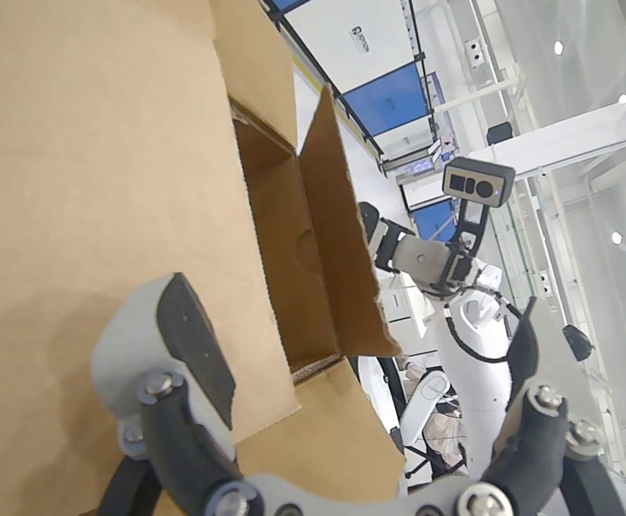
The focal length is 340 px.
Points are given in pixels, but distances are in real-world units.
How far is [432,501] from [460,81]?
5.77m

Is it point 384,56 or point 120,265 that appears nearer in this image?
point 120,265

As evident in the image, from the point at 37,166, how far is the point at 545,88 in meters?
6.41

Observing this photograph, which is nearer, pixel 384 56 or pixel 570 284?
pixel 384 56

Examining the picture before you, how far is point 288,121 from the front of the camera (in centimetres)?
37.4

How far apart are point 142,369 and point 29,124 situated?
0.10 meters

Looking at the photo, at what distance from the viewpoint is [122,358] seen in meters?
0.08

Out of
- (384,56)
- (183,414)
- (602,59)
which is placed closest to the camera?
(183,414)

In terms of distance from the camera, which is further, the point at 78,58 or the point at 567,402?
the point at 78,58

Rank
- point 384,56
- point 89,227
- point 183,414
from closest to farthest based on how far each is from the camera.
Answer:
point 183,414
point 89,227
point 384,56

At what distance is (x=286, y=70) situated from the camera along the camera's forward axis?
1.260ft

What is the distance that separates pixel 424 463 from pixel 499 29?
19.501ft

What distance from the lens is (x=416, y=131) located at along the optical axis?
15.964 ft

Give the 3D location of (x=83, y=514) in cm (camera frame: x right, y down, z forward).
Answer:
(-7.6, 8.4, 10.9)

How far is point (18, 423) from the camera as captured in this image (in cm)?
10.2

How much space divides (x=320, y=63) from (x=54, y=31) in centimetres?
369.2

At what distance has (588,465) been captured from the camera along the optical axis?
0.206ft

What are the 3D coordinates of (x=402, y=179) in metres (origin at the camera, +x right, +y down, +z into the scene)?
(1.510, -1.326, 5.700)

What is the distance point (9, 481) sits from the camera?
9.6 centimetres

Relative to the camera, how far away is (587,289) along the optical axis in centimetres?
495.5

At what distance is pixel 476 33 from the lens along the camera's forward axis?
4615mm

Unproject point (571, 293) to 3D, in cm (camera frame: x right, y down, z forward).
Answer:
(432.9, 58.5, 511.1)

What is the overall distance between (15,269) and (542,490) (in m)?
0.15
